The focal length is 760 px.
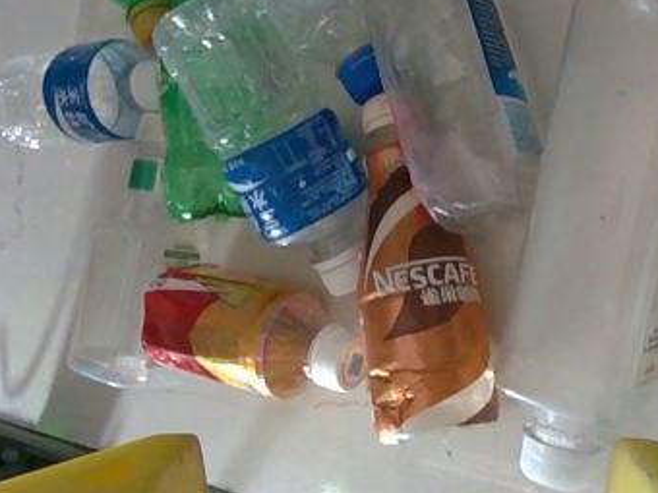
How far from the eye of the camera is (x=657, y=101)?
266 mm

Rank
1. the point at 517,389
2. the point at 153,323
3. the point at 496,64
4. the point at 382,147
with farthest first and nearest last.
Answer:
the point at 153,323, the point at 382,147, the point at 496,64, the point at 517,389

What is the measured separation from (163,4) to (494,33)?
22.4cm

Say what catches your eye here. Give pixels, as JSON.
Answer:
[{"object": "tall clear bottle", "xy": [612, 240]}]

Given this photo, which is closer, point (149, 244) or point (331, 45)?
point (331, 45)

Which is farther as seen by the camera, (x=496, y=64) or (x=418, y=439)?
(x=418, y=439)

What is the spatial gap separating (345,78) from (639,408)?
0.680ft

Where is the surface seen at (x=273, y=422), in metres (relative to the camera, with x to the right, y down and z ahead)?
(-0.032, 0.104, 0.462)

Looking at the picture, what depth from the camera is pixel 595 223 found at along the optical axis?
0.281 m

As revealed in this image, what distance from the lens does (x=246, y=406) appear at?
1.558 feet

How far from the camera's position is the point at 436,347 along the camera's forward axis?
32.8cm

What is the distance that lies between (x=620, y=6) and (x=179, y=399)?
367 millimetres

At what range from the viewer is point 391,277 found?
0.339 metres

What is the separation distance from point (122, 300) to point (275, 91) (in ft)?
0.559

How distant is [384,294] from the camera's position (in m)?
0.339

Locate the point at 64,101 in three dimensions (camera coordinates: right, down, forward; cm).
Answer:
(-16.1, -8.9, 47.6)

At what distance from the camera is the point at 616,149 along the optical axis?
27.5cm

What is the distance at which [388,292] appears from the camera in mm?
339
